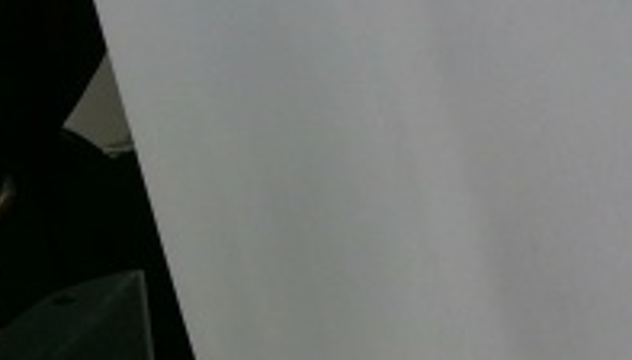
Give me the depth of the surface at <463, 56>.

270 mm

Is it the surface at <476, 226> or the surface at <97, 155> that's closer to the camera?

the surface at <476, 226>

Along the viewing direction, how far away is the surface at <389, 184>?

274 mm

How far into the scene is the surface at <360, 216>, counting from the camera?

276 mm

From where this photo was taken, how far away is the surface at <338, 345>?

275 mm

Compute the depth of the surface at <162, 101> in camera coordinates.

298 mm

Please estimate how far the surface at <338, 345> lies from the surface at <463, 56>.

123 mm

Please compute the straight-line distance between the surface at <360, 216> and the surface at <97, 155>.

340 mm

